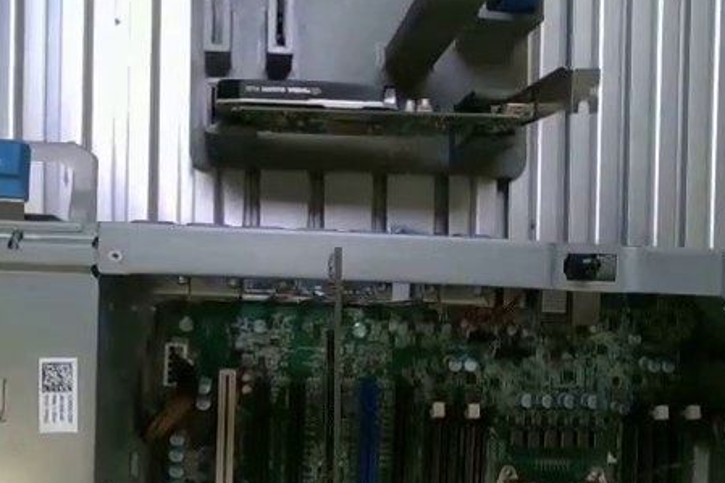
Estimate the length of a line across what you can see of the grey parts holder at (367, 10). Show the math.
Actual size ~ 20.2 cm
Edges: (199, 57), (525, 57)
Size in the image = 525 - 199 = 326 px
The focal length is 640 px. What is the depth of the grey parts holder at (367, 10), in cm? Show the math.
Distance = focal length * actual size / size in the image = 640 * 20.2 / 326 = 39.7 cm
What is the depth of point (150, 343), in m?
0.36
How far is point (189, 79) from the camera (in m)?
0.38
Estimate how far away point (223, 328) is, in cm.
36.7
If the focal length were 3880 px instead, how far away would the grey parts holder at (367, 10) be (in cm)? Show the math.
Distance = focal length * actual size / size in the image = 3880 * 20.2 / 326 = 240.4 cm
